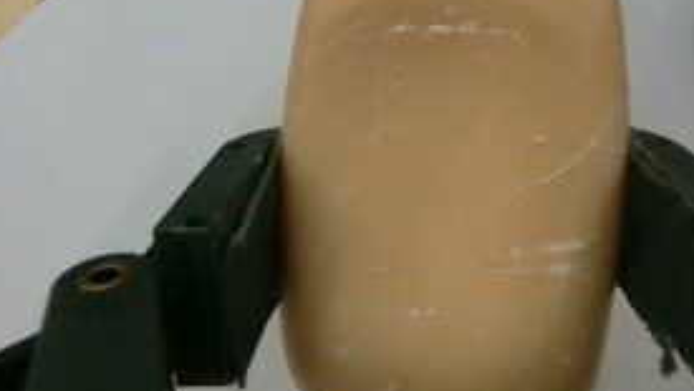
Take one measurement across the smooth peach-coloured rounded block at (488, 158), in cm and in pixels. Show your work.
True size ~ 5.5 cm
Edge pixels: (281, 158), (624, 158)
Size in pixels = 624 - 281 = 343 px
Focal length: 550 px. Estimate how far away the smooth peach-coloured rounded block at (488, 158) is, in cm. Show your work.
Distance from the camera = focal length * true size / size in pixels = 550 * 5.5 / 343 = 8.8 cm
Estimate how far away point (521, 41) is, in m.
0.083
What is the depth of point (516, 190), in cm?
8.1
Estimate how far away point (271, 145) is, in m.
0.094
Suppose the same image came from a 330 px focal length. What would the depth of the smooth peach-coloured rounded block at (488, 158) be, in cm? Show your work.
Distance from the camera = focal length * true size / size in pixels = 330 * 5.5 / 343 = 5.3 cm
